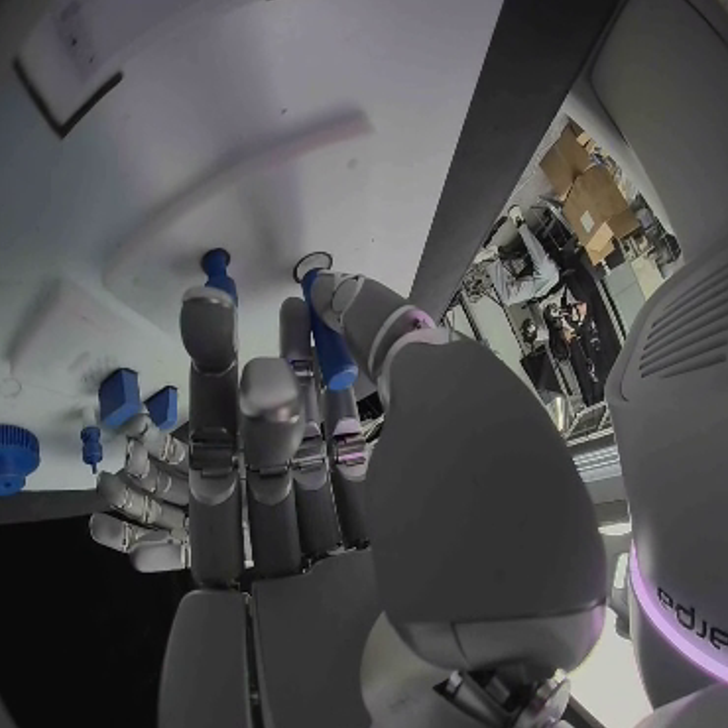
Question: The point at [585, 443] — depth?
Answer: Roughly 97.7 in from the viewpoint.

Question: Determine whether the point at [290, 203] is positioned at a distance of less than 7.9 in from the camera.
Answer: Yes.

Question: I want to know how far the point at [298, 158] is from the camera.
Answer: Close to 3.2 in.

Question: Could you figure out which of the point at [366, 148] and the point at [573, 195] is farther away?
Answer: The more distant is the point at [573, 195].

